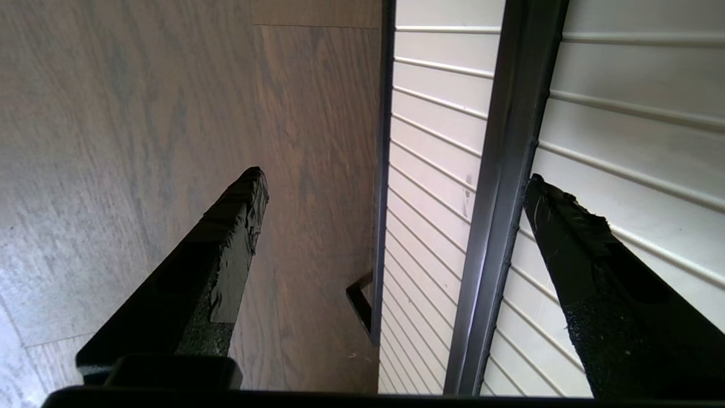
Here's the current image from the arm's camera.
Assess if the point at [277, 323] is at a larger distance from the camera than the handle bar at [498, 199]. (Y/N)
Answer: Y
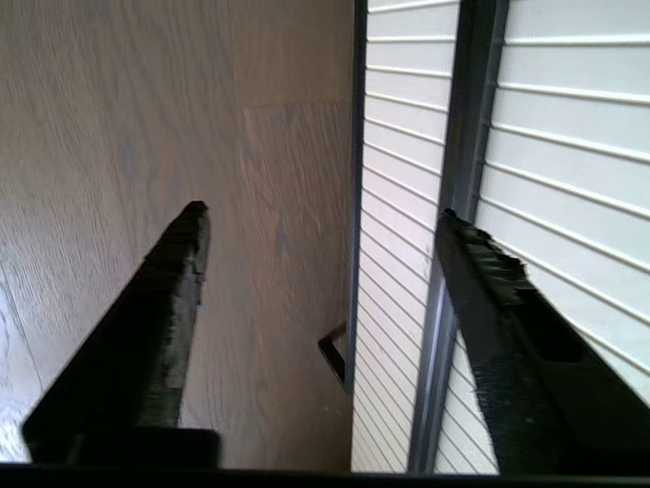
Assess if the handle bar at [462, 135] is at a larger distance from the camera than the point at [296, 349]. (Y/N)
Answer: N
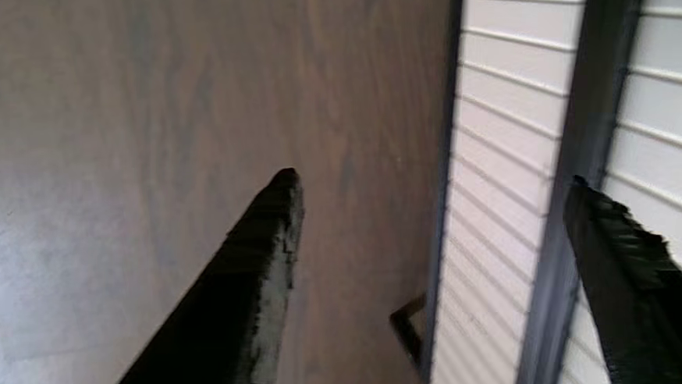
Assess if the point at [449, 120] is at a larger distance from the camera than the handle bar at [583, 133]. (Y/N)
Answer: Y
